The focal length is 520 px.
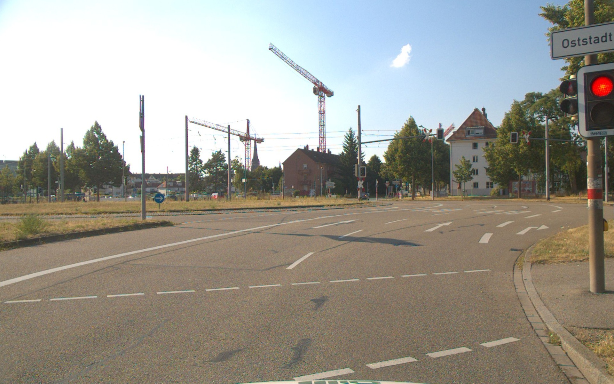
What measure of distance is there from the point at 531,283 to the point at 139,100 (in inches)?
632

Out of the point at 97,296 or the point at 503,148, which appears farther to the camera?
the point at 503,148

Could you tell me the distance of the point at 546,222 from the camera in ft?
70.1

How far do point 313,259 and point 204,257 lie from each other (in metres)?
2.48

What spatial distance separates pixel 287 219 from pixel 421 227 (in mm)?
7411

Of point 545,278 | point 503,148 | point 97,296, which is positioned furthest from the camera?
point 503,148

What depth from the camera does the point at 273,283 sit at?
844 cm

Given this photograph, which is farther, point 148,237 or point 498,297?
point 148,237

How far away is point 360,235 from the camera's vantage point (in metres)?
16.9

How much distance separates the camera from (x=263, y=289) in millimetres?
7972

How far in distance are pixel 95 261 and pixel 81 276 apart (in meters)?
1.99

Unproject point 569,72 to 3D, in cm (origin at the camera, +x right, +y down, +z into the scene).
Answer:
(841, -362, 1690)

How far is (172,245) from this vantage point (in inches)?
557

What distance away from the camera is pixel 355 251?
41.8ft

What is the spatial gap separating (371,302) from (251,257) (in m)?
5.04

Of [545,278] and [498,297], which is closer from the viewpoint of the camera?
[498,297]

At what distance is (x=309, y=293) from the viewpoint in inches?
300

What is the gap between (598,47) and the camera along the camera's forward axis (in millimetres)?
7426

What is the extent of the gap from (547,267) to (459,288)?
117 inches

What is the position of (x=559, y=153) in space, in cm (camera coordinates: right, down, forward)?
(3006, -410, 6261)

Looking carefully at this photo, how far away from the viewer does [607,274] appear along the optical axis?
29.1 ft

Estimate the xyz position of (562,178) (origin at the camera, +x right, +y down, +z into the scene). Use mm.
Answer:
(36429, -1485, 75155)

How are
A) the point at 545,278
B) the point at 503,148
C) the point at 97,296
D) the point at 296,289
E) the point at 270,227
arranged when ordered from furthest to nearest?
1. the point at 503,148
2. the point at 270,227
3. the point at 545,278
4. the point at 296,289
5. the point at 97,296
